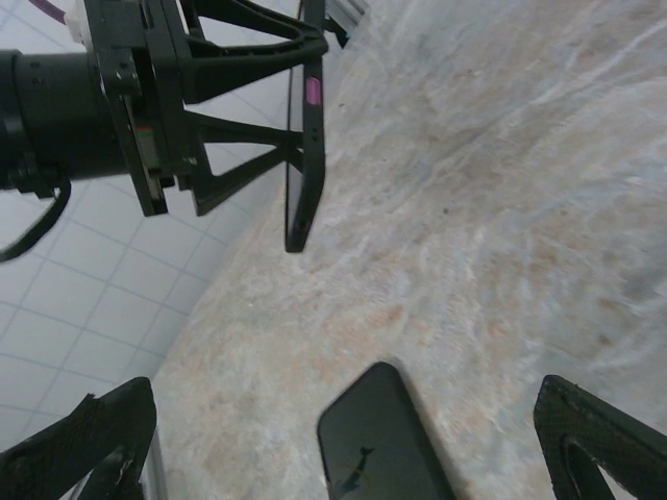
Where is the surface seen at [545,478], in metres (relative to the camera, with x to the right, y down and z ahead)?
(0.089, 0.098, 0.173)

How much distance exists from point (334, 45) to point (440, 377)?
0.65 meters

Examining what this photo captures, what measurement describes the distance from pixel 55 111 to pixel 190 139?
53 mm

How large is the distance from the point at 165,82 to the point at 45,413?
67.3 centimetres

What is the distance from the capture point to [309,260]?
41.7 centimetres

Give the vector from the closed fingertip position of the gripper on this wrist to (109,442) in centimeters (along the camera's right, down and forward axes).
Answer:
(-4.6, 0.2, -1.8)

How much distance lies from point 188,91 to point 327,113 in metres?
0.43

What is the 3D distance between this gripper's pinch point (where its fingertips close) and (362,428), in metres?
0.17

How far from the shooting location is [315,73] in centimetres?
19.2

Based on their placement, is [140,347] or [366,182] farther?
[140,347]

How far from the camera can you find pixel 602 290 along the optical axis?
18.9 cm

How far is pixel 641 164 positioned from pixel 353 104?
367mm

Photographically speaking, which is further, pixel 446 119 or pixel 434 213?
pixel 446 119

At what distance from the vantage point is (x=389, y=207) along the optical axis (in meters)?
0.35

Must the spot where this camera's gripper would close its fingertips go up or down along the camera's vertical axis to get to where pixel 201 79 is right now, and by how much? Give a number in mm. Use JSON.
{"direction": "up", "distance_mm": 101}

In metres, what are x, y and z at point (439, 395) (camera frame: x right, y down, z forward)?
(0.058, 0.082, 0.231)

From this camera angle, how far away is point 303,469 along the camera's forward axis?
0.29m

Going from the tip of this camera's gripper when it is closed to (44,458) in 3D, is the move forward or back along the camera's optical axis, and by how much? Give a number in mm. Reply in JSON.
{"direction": "back", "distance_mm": 33}

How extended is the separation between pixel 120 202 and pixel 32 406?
1.090 ft

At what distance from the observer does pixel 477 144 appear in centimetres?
30.3

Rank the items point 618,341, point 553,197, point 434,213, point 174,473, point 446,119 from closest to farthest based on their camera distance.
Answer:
point 618,341
point 553,197
point 434,213
point 446,119
point 174,473

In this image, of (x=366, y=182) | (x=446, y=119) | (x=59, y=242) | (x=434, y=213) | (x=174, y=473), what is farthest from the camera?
(x=59, y=242)

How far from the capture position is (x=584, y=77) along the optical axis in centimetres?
25.5

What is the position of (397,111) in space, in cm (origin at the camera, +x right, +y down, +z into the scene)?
(6.2, -14.3, 41.9)

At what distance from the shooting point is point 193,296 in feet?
2.24

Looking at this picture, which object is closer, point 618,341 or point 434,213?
point 618,341

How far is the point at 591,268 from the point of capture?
0.20m
